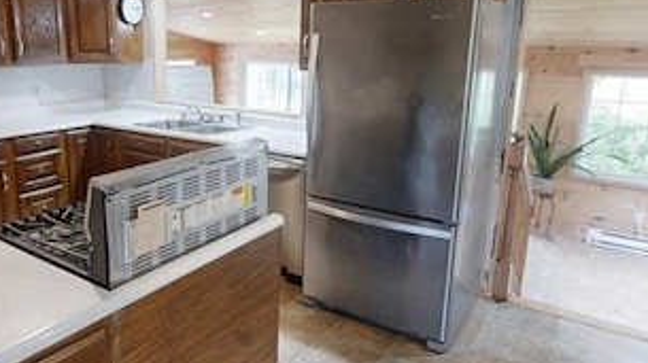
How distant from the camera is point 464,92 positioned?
2.30 meters

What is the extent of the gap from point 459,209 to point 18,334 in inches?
77.5

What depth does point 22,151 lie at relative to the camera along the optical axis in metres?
3.10

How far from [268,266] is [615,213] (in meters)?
5.13

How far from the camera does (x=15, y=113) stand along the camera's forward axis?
358 cm

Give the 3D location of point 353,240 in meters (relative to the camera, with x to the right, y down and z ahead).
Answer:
(0.12, 0.30, 2.69)

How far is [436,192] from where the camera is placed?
2.45m

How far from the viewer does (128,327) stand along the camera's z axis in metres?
1.18

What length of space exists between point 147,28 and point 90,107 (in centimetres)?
88

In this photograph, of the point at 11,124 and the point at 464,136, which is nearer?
the point at 464,136

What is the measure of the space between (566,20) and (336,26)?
314 cm

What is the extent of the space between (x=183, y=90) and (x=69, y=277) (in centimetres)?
415

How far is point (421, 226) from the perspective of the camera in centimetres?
252

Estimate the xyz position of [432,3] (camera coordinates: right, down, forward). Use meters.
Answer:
(0.44, -0.78, 2.26)

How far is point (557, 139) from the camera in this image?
5.85 m

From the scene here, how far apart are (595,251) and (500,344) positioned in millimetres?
3187

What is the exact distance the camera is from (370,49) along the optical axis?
243 cm

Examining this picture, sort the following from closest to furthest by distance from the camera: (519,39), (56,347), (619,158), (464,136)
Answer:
(56,347)
(464,136)
(519,39)
(619,158)

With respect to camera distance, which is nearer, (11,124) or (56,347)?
(56,347)

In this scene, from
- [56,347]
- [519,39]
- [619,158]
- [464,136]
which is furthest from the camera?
[619,158]

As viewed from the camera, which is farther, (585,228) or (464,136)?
(585,228)

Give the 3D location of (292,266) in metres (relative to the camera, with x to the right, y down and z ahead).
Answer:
(-0.23, 0.52, 3.15)

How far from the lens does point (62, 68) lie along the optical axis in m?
3.86
